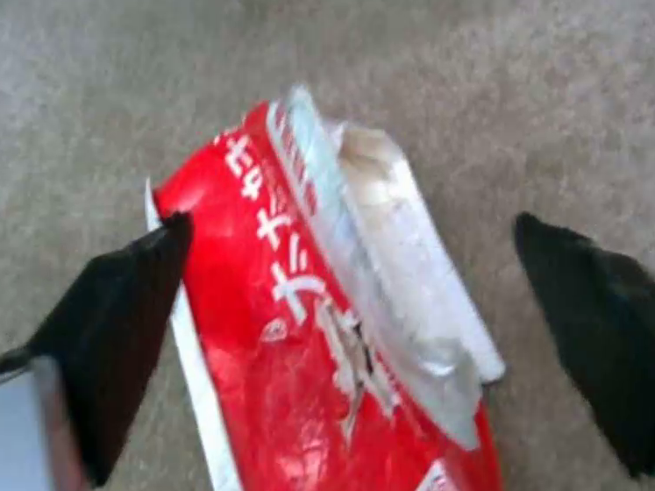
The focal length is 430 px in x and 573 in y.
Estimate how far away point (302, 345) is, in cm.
14.4
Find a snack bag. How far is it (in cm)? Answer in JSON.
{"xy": [336, 346], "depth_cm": 13.8}
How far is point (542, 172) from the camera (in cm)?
16.4
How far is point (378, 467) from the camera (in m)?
0.121
